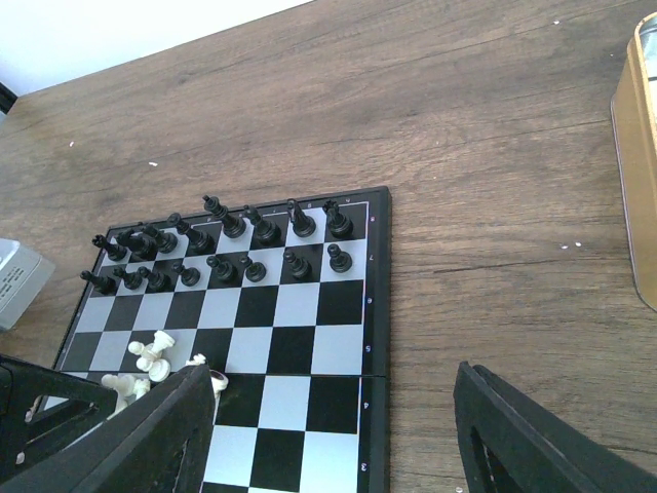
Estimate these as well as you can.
**How far must you still advance to be level with the pawn at (341, 259) in cm?**
Around 17.3 cm to go.

**At what distance from the camera does the board at (300, 346) appear in cm?**
26.3 cm, roughly.

**left or right of the gripper, the board at (300, 346)?**
Left, no doubt.

